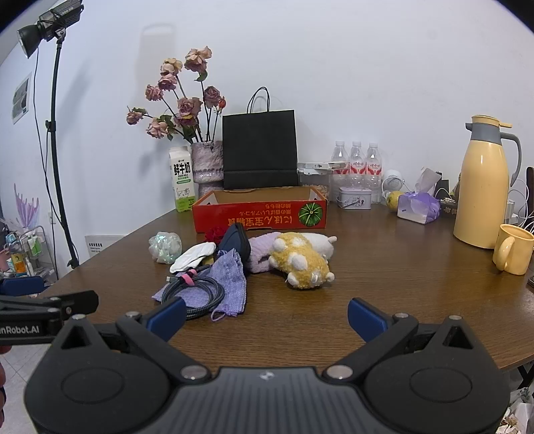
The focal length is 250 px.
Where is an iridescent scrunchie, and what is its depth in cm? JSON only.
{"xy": [165, 247], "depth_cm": 43.1}
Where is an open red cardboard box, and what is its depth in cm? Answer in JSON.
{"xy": [260, 217], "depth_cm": 58.4}
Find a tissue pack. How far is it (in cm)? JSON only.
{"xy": [419, 207], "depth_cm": 60.1}
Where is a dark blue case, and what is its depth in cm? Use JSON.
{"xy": [237, 240], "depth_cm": 37.2}
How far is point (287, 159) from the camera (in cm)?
77.0
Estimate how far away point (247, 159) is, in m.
0.797
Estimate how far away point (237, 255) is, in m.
0.330
